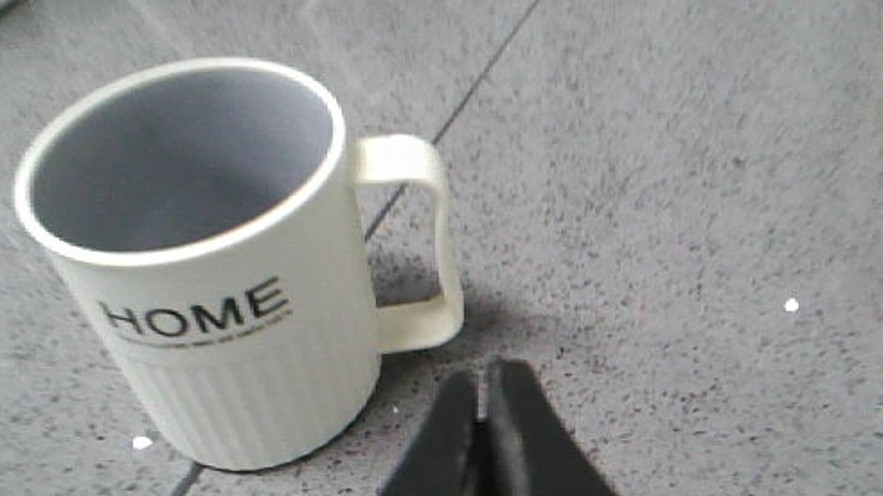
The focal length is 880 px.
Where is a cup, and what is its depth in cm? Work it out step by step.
Pixel: (186, 196)
Edge pixels: (151, 71), (368, 397)
Apparent span = √((368 − 151)² + (397 − 71)²) = 392 px
Physical span ≈ 11.6 cm
Depth = focal length × physical span ÷ apparent span = 880 × 11.6 ÷ 392 = 26.0 cm
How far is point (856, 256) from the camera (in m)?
0.315
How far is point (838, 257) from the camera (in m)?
0.315
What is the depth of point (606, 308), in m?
0.305
